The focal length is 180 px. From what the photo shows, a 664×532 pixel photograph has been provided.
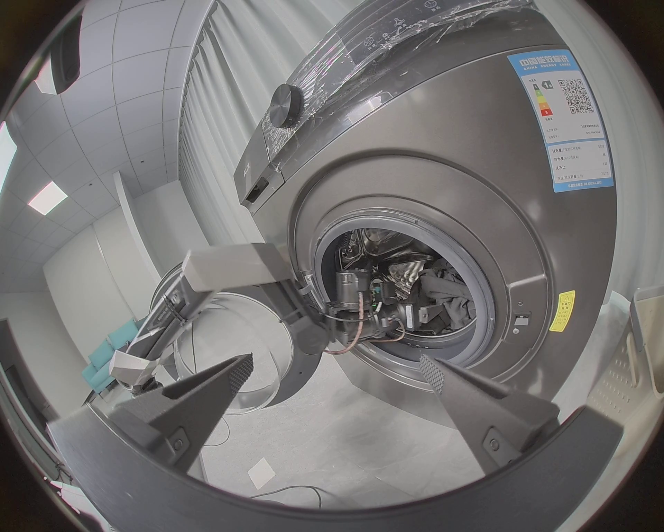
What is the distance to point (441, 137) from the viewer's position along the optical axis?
115 mm

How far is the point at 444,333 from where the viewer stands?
320mm

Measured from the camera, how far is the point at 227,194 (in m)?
1.601

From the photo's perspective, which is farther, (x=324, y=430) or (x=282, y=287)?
(x=324, y=430)

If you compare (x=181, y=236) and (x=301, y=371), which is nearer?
(x=301, y=371)

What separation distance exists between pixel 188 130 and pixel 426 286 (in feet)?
9.855

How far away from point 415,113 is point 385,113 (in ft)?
0.093

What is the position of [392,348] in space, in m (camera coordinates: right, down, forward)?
(0.134, 0.185, 0.367)

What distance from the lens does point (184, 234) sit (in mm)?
2997

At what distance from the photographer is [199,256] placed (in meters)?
0.204

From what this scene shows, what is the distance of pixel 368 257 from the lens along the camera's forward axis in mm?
644

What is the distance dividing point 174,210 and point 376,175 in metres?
4.367

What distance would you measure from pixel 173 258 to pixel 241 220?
2525 mm

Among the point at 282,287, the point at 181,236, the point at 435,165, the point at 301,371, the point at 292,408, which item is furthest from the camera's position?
the point at 181,236

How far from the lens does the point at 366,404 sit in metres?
0.545

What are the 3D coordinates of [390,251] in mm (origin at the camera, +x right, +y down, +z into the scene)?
(191, -47, 570)

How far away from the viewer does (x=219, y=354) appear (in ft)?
1.183

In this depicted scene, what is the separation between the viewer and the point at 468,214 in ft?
0.457

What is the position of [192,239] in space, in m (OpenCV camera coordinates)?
(-2.883, -0.539, 3.095)

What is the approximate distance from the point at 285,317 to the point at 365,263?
42.0 cm

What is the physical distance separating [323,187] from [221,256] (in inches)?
6.57

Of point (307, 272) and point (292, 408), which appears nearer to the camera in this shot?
point (307, 272)

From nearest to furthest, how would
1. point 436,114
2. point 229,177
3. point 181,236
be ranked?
point 436,114 < point 229,177 < point 181,236
